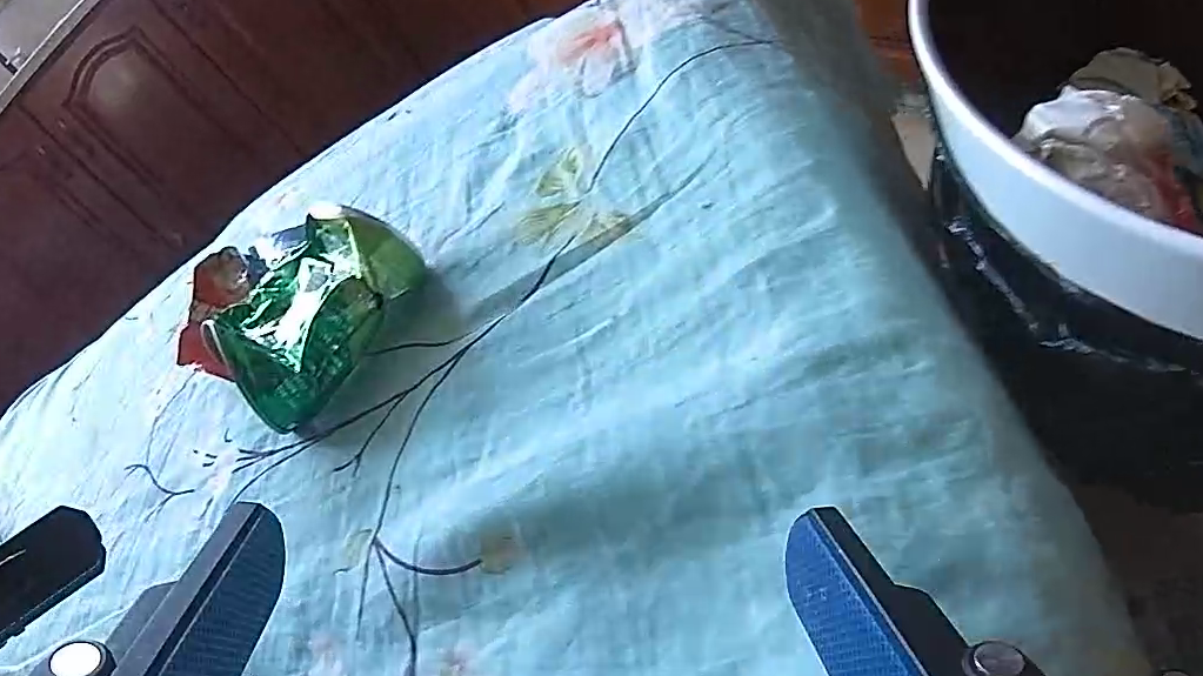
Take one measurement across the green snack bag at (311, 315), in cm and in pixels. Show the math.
True size ≈ 8.2 cm
Edge pixels: (241, 390), (392, 230)
Size in the image = √((392 - 241)² + (390 - 230)²) = 220 px
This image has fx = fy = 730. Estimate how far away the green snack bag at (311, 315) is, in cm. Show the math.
Depth = focal length × true size / size in the image = 730 × 8.2 / 220 = 27.2 cm
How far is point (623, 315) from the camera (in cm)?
20.3
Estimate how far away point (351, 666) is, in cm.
18.2
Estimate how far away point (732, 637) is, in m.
0.128
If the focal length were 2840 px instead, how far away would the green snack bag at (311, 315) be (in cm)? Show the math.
Depth = focal length × true size / size in the image = 2840 × 8.2 / 220 = 105.9 cm
